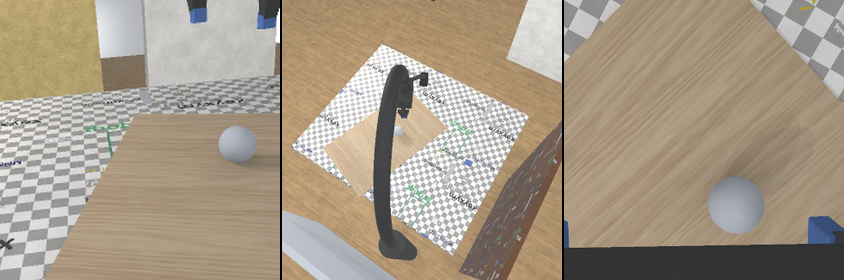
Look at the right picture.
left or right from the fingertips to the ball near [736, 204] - right
